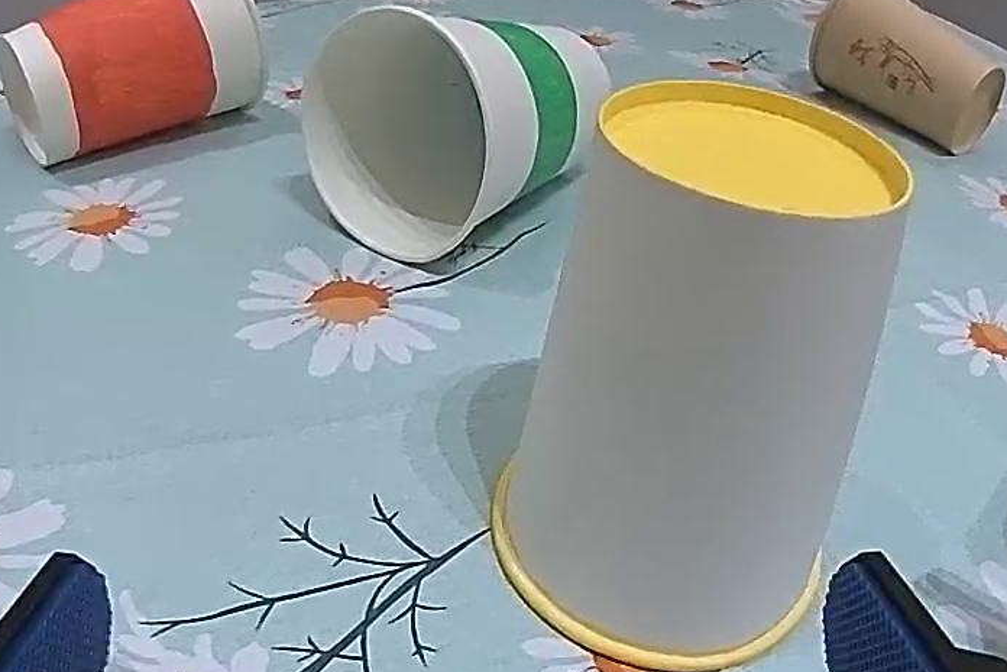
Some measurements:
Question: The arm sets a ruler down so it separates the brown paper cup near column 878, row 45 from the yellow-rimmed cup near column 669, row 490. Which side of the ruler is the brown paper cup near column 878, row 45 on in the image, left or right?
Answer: Right

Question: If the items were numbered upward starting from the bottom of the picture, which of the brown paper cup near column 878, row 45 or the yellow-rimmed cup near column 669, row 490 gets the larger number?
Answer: The brown paper cup

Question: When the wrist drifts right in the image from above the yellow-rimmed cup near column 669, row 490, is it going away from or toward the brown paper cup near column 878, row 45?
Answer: Toward

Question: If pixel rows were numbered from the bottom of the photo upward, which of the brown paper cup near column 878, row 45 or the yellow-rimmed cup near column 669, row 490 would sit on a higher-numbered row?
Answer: The brown paper cup

